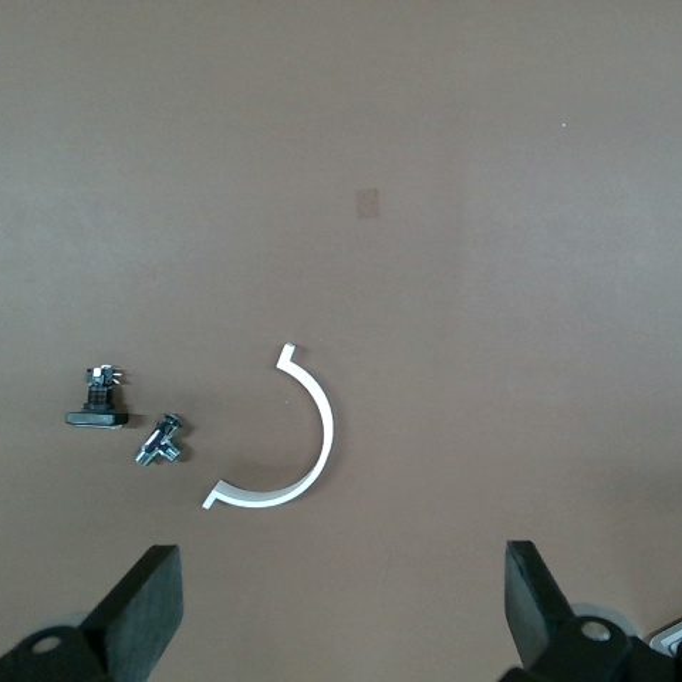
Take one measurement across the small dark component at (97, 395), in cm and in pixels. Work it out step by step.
Actual size ≈ 6.2 cm
Opposite edges: (97, 367), (97, 426)
Size in the image = 426 - 367 = 59 px
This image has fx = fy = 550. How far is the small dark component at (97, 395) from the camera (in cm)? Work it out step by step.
Depth = focal length × actual size / size in the image = 550 × 6.2 / 59 = 57.8 cm
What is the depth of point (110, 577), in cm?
60.1
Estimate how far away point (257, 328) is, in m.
0.578
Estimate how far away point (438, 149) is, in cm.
56.1
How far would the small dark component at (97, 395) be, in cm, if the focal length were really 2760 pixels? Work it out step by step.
Depth = focal length × actual size / size in the image = 2760 × 6.2 / 59 = 290.0 cm
